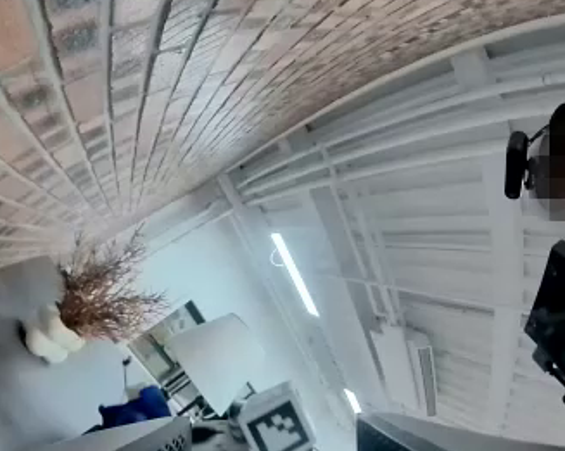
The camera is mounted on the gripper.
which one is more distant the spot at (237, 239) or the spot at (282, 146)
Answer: the spot at (237, 239)
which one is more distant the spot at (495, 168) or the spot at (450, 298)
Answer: the spot at (450, 298)
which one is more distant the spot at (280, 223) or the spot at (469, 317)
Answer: the spot at (280, 223)
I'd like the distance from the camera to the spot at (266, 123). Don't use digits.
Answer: four feet
